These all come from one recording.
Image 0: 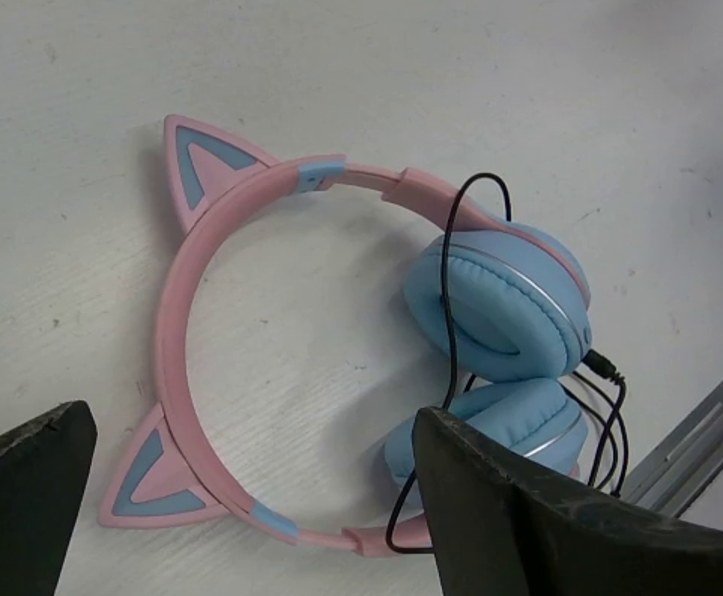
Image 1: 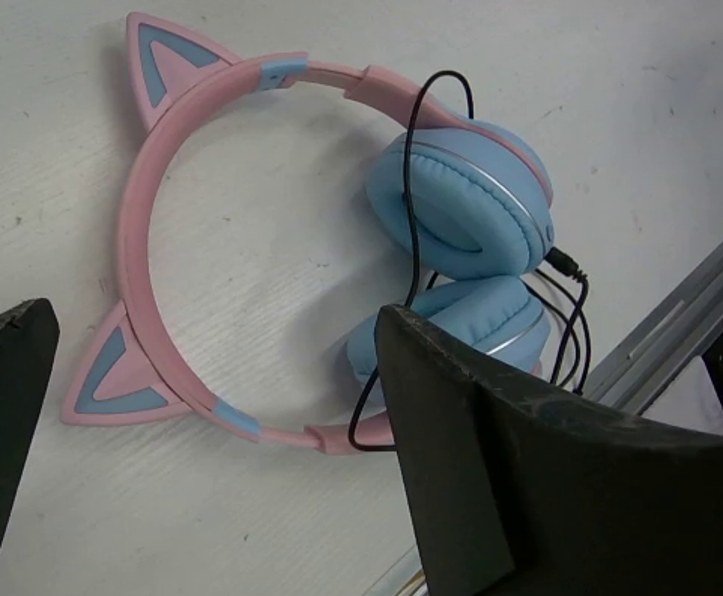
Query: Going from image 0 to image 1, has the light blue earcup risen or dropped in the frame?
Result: risen
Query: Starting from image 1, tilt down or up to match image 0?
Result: up
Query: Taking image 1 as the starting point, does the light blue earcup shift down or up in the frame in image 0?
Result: down
